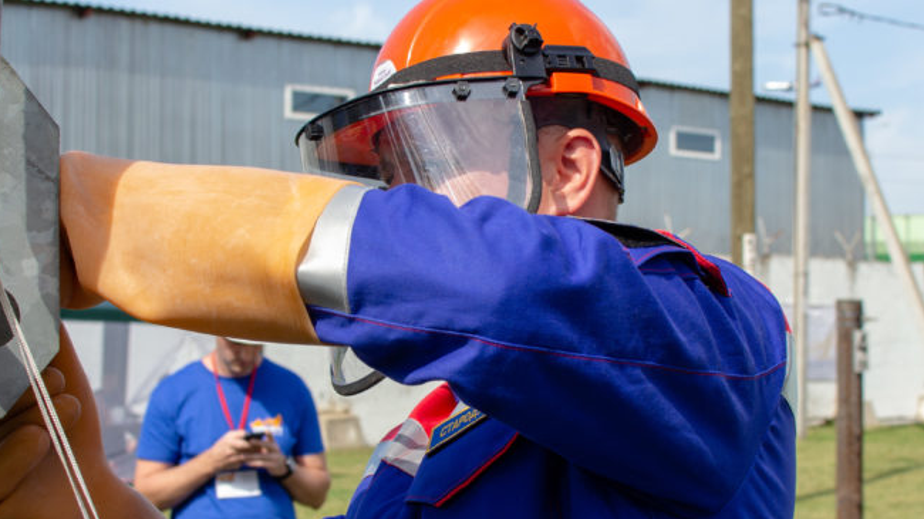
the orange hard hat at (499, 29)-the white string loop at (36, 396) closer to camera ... white string loop
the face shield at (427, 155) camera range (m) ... 1.88
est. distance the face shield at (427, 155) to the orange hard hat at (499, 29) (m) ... 0.15
